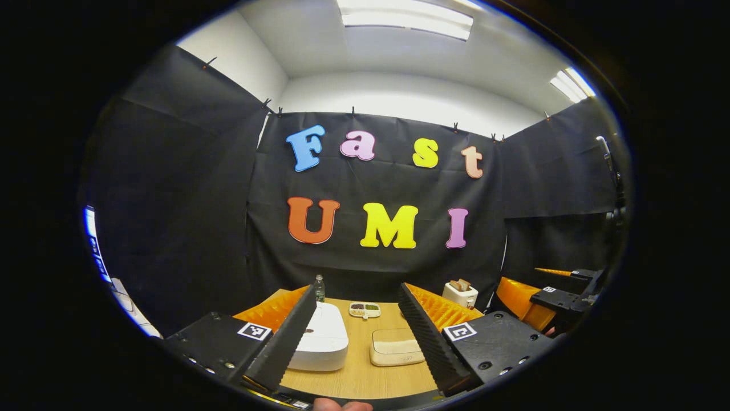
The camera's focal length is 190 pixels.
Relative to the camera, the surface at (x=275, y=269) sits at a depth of 96.3 centimetres.
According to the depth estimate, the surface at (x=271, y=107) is 110.4 centimetres from the camera.
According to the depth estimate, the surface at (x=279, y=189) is 103.9 centimetres from the camera.
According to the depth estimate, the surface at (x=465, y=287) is 66.8 centimetres from the camera.
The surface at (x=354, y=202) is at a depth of 105.7 centimetres.
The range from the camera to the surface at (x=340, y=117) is 111.1 centimetres.
